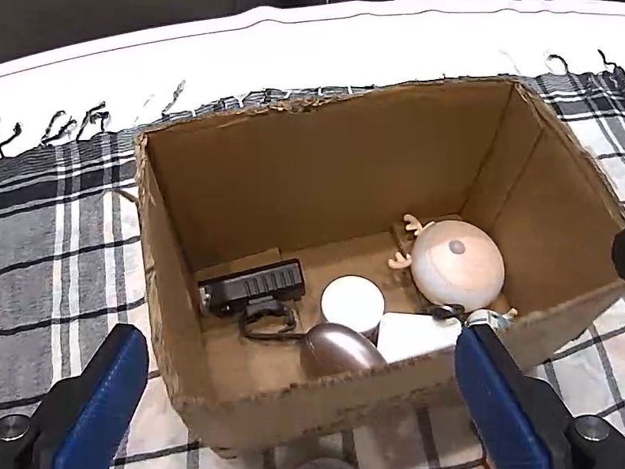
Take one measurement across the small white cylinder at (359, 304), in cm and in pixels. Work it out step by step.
Real span ≈ 4.0 cm
Endpoints: (324, 290), (383, 314)
Apparent span = √((383 − 324)² + (314 − 290)²) = 64 px
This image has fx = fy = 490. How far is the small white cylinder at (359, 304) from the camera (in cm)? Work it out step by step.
Distance from the camera = focal length × real span / apparent span = 490 × 4.0 / 64 = 30.6 cm
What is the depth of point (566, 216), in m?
0.26
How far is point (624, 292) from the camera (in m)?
0.20
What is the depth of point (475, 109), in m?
0.29
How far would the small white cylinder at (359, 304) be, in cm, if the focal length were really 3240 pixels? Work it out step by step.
Distance from the camera = focal length × real span / apparent span = 3240 × 4.0 / 64 = 202.5 cm
